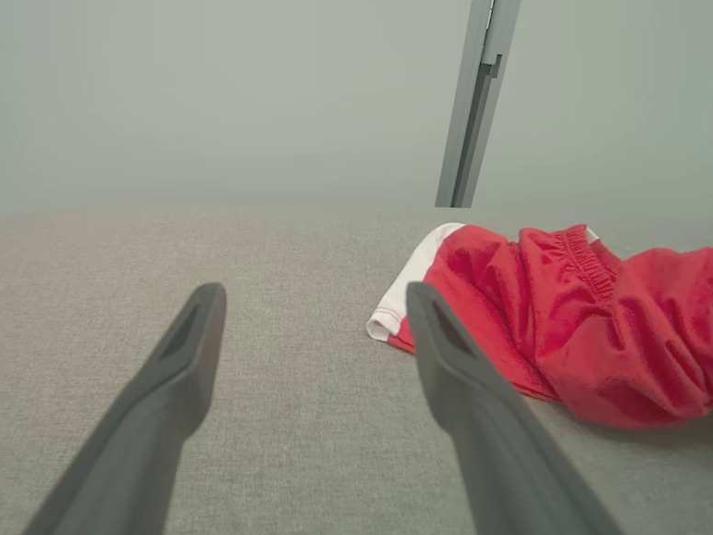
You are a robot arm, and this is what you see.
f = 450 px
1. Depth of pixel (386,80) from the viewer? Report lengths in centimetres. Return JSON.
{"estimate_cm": 70.0}
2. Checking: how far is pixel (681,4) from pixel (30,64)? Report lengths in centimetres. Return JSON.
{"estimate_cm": 97.4}
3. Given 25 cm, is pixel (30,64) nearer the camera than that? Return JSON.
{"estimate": false}
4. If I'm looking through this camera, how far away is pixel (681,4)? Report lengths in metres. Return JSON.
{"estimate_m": 0.692}
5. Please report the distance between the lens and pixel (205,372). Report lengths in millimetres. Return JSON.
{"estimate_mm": 83}
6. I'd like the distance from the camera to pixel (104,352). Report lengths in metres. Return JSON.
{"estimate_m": 0.257}
